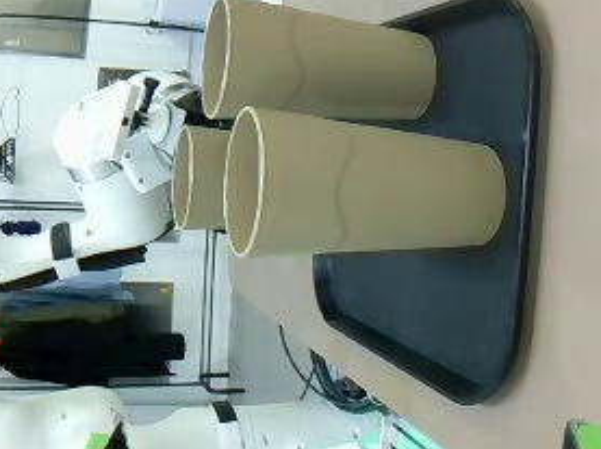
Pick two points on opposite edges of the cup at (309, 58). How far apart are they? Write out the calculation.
Physical span ≈ 16.6 cm
Edge pixels: (205, 58), (435, 58)
Span in pixels = 435 − 205 = 230 px
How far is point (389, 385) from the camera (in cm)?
61.5
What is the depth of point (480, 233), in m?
0.480
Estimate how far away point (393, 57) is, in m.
0.552
